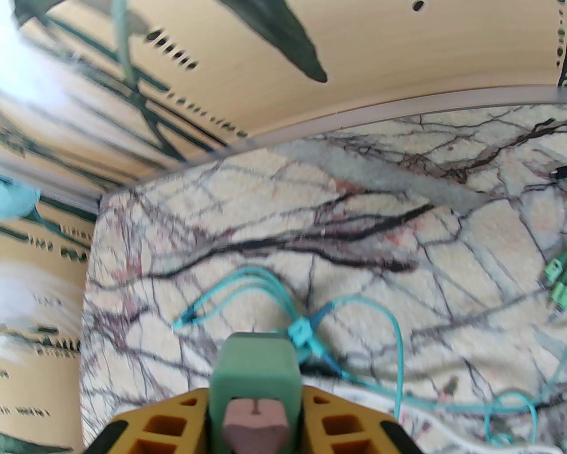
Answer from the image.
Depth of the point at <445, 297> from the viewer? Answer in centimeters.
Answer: 16.4cm
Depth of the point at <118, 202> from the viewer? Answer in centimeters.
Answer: 46.4cm
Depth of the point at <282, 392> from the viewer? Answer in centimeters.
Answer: 6.6cm
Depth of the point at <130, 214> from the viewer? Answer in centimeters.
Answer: 42.5cm
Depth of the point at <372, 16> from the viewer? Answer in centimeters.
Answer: 15.2cm
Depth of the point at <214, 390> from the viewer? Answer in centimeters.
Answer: 6.7cm
